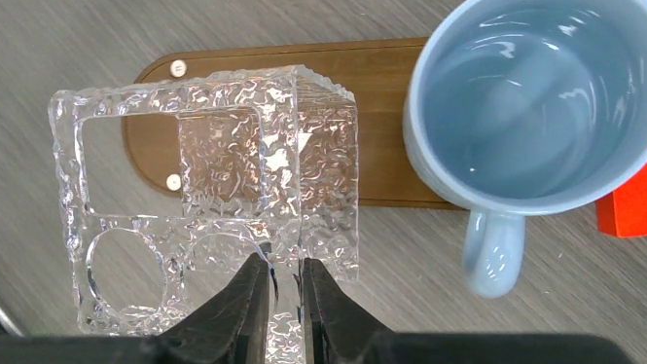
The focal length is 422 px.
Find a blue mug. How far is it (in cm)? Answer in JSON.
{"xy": [549, 99], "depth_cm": 22.1}
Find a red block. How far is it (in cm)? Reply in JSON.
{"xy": [637, 201], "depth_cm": 22.3}
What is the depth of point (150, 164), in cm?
30.2
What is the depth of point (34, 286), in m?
0.38
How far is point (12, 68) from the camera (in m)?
0.36
